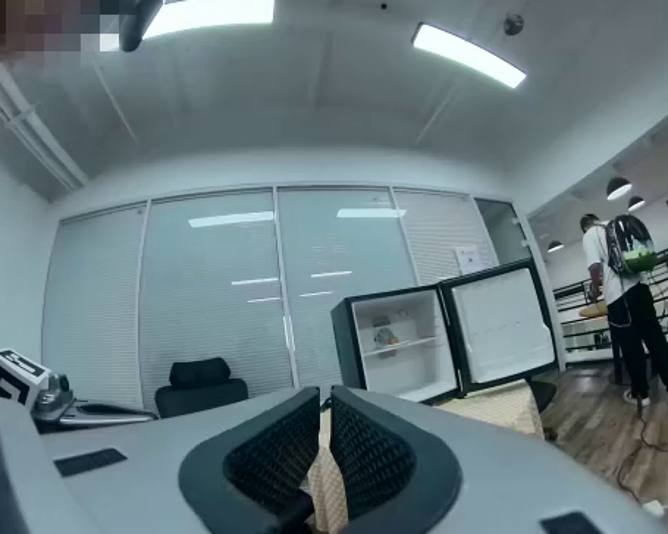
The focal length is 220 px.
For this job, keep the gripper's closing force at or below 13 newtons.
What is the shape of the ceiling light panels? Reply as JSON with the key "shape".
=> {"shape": "rectangular"}
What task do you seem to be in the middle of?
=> I seem to be working with a small open fridge, perhaps to put something in or take something out.
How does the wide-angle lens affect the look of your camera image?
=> The lens bends straight lines into curves, such as the top edge of the glass wall.
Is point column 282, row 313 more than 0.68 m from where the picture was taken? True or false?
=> True
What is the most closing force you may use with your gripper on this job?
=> I may use at most 13 newtons of closing force.
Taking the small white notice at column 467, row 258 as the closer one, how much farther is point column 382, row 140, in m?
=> 0.33
